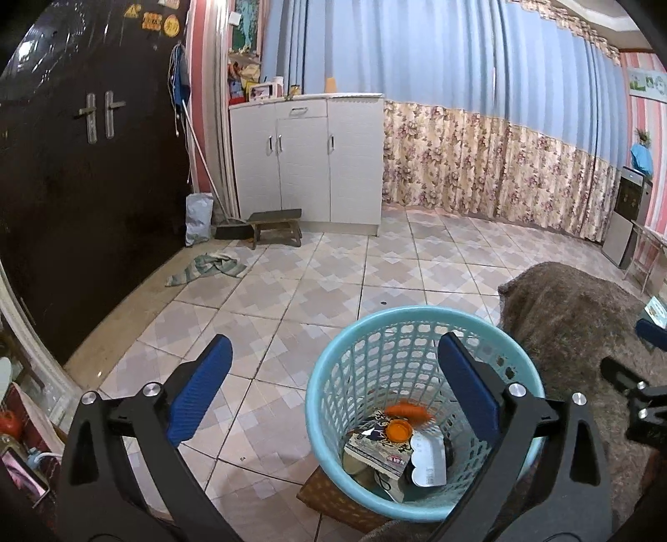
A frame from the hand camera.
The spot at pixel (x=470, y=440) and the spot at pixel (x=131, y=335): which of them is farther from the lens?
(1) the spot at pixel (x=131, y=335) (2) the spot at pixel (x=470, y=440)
1

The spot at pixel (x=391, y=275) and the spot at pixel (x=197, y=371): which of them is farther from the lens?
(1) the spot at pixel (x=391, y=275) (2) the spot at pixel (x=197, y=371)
1

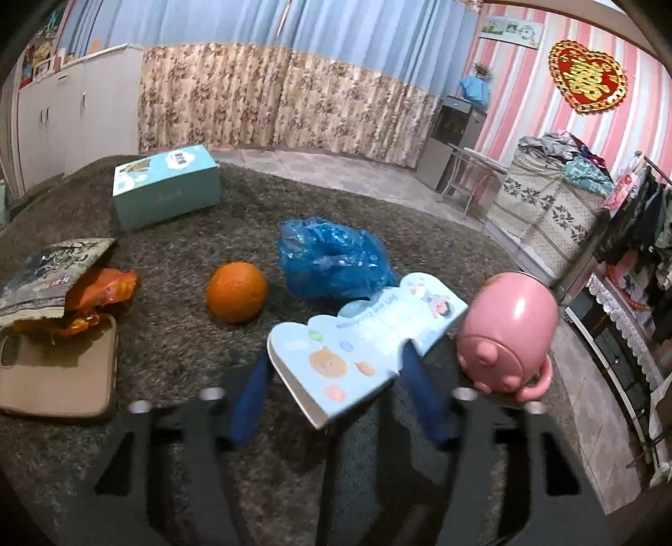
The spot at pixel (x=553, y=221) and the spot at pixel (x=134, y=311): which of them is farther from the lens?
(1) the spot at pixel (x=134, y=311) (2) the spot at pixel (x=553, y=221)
2

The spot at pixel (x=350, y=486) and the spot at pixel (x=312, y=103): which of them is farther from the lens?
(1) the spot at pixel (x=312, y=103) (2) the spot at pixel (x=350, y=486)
1

